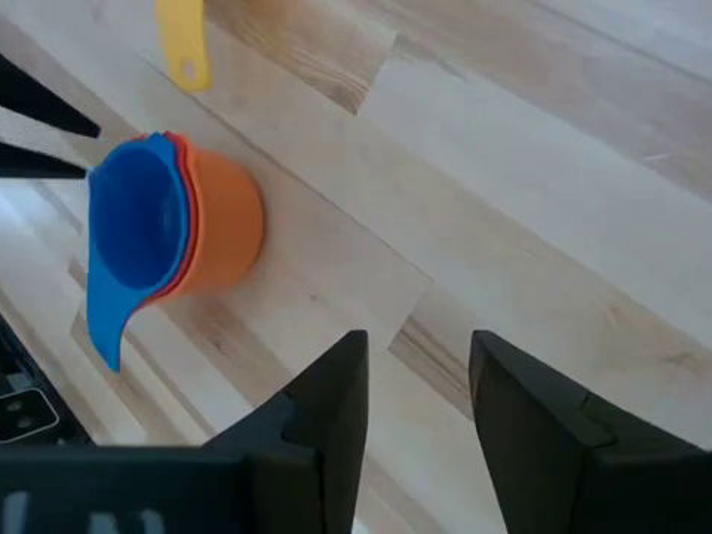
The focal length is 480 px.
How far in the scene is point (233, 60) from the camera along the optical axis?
28.5 centimetres

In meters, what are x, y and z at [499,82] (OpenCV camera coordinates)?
(0.062, -0.080, 0.206)

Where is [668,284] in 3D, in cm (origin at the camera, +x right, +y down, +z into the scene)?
(11.9, 0.6, 17.7)

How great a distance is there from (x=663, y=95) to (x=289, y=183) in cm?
17.9

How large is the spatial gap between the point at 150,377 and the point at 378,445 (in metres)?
0.184

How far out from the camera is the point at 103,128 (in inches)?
14.02

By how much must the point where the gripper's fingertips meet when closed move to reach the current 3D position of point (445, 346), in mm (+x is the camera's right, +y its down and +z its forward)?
(28, 18, 118)

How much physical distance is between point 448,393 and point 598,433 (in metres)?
0.172

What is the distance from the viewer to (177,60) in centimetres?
26.4

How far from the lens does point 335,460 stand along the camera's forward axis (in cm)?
6.9

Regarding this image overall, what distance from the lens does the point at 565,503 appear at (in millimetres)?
62

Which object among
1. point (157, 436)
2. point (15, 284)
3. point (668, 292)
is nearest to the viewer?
point (668, 292)

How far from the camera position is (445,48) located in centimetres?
21.8

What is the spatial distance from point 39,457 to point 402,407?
0.218m

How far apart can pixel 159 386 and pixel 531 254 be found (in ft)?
0.876

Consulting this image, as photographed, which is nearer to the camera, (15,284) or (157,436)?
(157,436)

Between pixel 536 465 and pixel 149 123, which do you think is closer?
pixel 536 465

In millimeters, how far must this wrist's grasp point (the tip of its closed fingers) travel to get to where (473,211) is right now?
122

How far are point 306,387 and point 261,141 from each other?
0.738 feet

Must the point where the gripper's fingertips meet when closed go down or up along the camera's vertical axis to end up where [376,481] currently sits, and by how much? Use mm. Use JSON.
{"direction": "down", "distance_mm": 93}

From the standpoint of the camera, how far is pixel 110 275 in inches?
10.16

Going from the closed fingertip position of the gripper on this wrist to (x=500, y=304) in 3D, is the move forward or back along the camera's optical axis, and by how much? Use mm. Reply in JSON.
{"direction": "forward", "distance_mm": 103}

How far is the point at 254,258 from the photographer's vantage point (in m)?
0.284

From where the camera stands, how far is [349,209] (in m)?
0.250

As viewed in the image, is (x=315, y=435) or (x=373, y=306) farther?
(x=373, y=306)

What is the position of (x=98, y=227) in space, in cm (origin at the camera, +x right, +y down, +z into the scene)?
(-13.7, -2.1, 26.2)

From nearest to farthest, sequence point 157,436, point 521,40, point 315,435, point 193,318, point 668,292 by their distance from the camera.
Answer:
point 315,435, point 668,292, point 521,40, point 193,318, point 157,436
